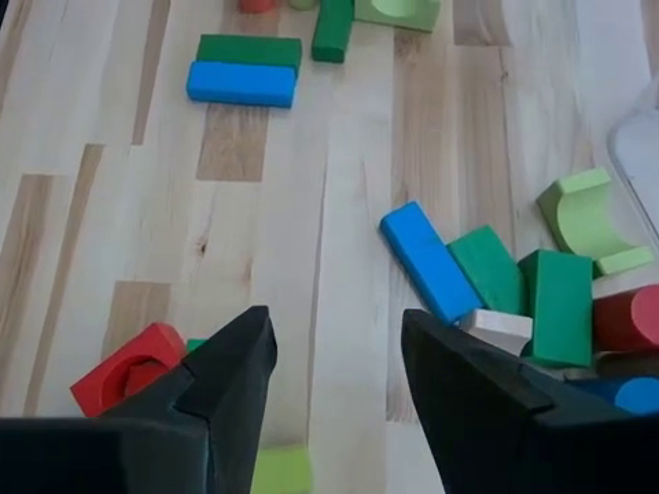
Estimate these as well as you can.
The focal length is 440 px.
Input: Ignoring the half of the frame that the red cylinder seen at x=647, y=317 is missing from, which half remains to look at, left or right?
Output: Right.
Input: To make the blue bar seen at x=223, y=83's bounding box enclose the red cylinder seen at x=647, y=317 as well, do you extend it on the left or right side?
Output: Right.
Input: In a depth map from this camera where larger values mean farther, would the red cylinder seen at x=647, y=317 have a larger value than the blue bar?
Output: No.
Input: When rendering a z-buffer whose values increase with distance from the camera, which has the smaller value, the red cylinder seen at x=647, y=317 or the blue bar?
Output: The red cylinder.
